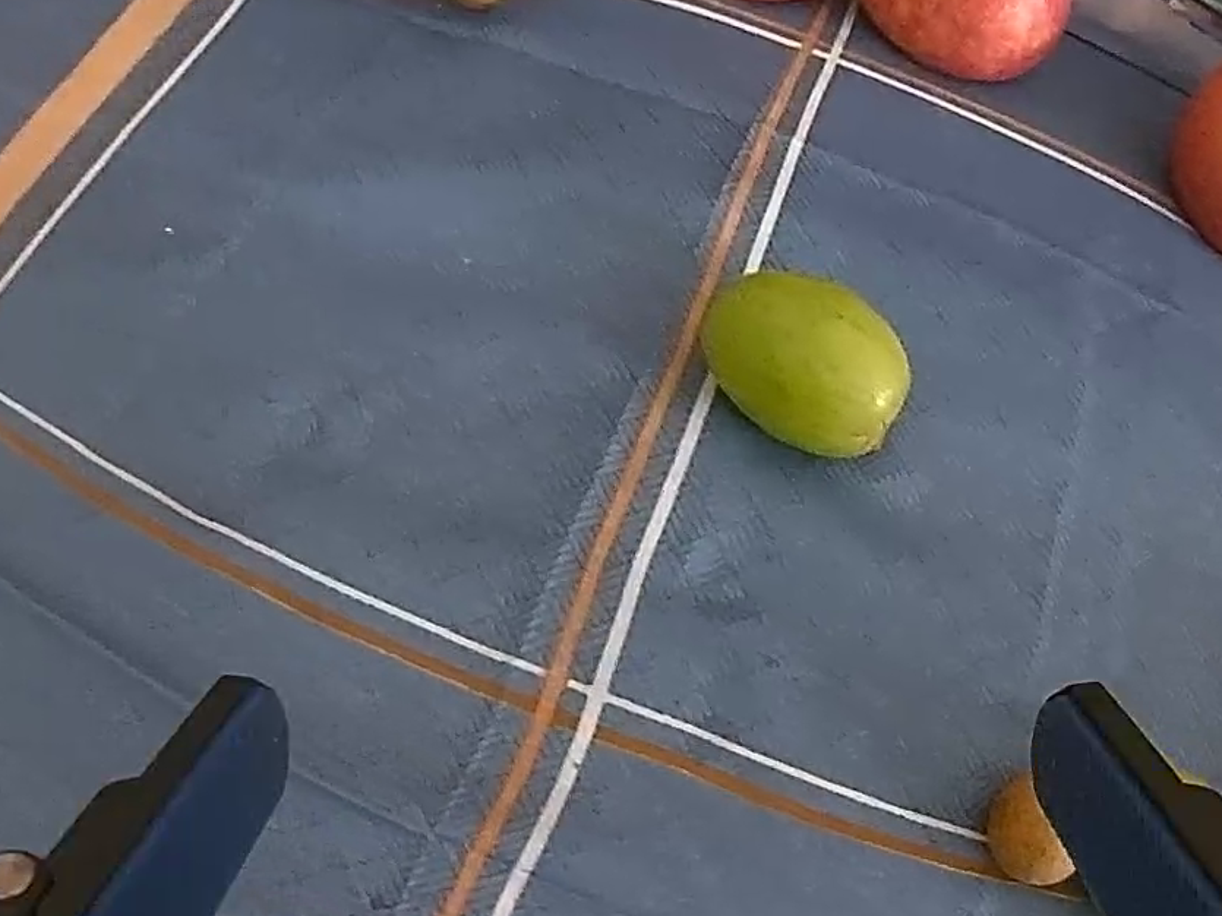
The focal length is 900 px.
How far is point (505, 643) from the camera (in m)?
0.187
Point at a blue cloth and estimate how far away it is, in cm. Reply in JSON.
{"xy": [324, 389], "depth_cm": 20.7}
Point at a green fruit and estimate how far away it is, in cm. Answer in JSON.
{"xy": [811, 363], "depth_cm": 19.5}
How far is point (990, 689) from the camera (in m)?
0.194
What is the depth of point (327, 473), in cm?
19.8
